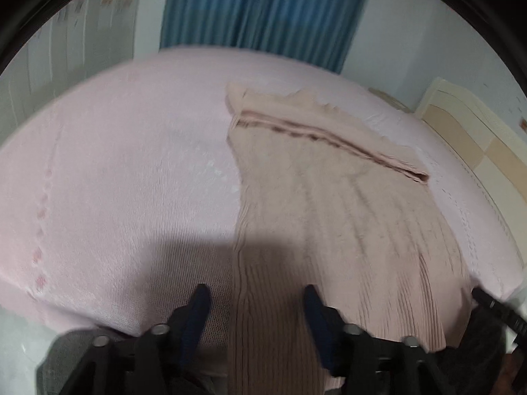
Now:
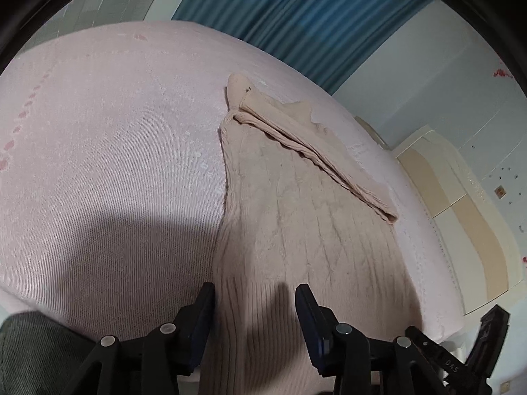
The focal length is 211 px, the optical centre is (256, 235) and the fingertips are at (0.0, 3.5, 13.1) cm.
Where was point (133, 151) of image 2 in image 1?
[152, 176]
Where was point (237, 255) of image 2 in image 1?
[259, 242]
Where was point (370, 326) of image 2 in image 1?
[415, 291]
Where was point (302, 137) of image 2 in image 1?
[310, 123]
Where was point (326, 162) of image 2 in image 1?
[341, 139]
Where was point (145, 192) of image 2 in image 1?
[168, 206]
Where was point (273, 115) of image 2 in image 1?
[276, 110]
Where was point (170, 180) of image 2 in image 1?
[189, 192]
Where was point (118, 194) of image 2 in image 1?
[146, 213]
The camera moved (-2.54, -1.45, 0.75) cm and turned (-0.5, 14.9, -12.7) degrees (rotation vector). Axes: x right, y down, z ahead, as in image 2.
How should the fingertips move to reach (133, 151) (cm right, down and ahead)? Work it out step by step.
Same point in image 1: (152, 176)
Lens distortion: too large to triangulate
Depth by eye ≈ 13.7 cm
Right of the camera ≈ -9.9 cm
Down from the camera ≈ -6.7 cm
From the fingertips = (right, down, depth) − fingertips = (-9.9, -6.7, 13.7) − (0.0, 3.5, 13.1) = (-9.9, -10.2, 0.6) cm
If I closed now, would that point be between the fingertips? no
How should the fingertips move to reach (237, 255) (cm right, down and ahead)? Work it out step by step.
Same point in image 1: (259, 242)
Lens distortion: small
Corrected for the turn = (259, 242) rotated by (0.5, -14.9, 12.7) degrees = (202, 235)
Disparity in x = 202 − 237 = -35 px
Pixels from centre = 202 − 256 = -54 px
Depth = (focal length × move right − pixels from centre × move ahead) / disparity = (211 × (-2.54) − (-54) × 0.75) / (-35) = (-535.94 − (-40.5)) / (-35) = -495.44 / (-35) = 14.2 cm
Right of the camera = (x − centre x) × depth / focal length = (237 − 256) × 14.2 / 211 = -1.3 cm
Down from the camera = (y − centre y) × depth / focal length = (255 − 235) × 14.2 / 211 = 1.3 cm
From the fingertips = (right, down, depth) − fingertips = (-1.3, 1.3, 14.2) − (0.0, 3.5, 13.1) = (-1.3, -2.2, 1.1) cm
If I closed now, would that point be between the fingertips? no
